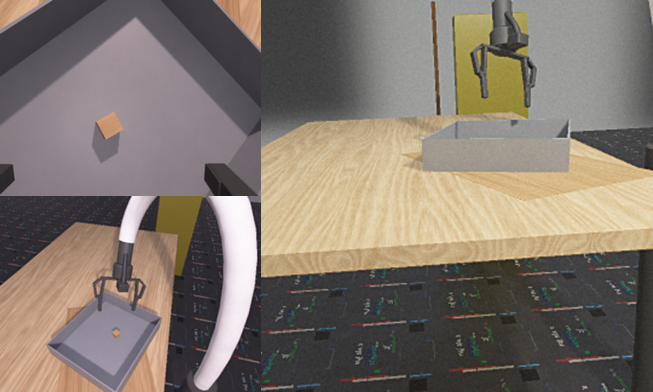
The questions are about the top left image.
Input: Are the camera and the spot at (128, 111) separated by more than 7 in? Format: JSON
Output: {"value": true}
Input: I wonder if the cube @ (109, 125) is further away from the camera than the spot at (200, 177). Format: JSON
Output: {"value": false}
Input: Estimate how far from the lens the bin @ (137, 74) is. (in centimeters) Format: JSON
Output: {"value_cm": 23.5}
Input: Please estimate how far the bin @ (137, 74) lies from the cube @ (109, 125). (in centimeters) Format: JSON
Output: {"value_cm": 7.8}
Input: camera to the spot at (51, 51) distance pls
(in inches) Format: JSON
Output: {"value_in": 8.5}
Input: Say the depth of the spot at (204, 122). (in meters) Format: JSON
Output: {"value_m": 0.244}
